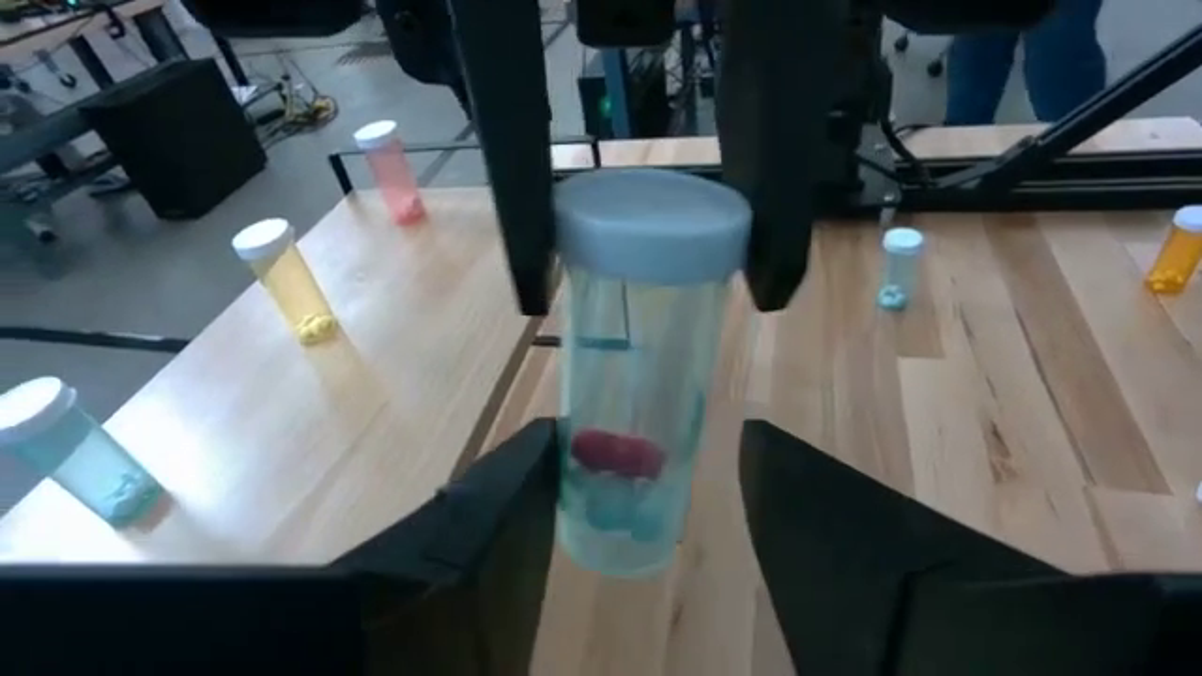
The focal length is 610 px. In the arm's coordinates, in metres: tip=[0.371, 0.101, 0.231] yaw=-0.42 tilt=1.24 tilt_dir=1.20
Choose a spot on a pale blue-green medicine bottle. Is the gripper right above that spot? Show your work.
Pale blue-green medicine bottle: pixel (637, 378)
Where the gripper would land: (661, 449)
Gap right in the image ≈ -0.002 m
Gap up in the image ≈ -0.002 m
Image right, in the arm's axes = (cos(yaw), sin(yaw)) = (cos(-0.42), sin(-0.42)) = (0.913, -0.408)
Image up, in the arm's axes = (-sin(yaw), cos(yaw)) = (0.408, 0.913)
Move = gap right * image right + gap up * image up = -0.002 * (0.913, -0.408) + (-0.002) * (0.408, 0.913) = (-0.003, -0.001) m
Goal = tip + move = (0.371, 0.101) + (-0.003, -0.001) = (0.368, 0.100) m
Distance to move = sqrt((-0.003)^2 + (-0.001)^2) = 0.003 m
Lined up (within 0.02 m)? 0.003 < 0.02, so yes
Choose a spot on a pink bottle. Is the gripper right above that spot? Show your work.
Pink bottle: pixel (385, 171)
Where the gripper would land: (661, 449)
Gap right in the image ≈ -0.161 m
Gap up in the image ≈ 0.296 m
Image right, in the arm's axes = (cos(yaw), sin(yaw)) = (cos(-0.42), sin(-0.42)) = (0.913, -0.408)
Image up, in the arm's axes = (-sin(yaw), cos(yaw)) = (0.408, 0.913)
Move = gap right * image right + gap up * image up = -0.161 * (0.913, -0.408) + 0.296 * (0.408, 0.913) = (-0.026, 0.336) m
Goal = tip + move = (0.371, 0.101) + (-0.026, 0.336) = (0.345, 0.437) m
Distance to move = sqrt((-0.026)^2 + 0.336^2) = 0.337 m
Lined up (within 0.02 m)? 0.337 >= 0.02, so no
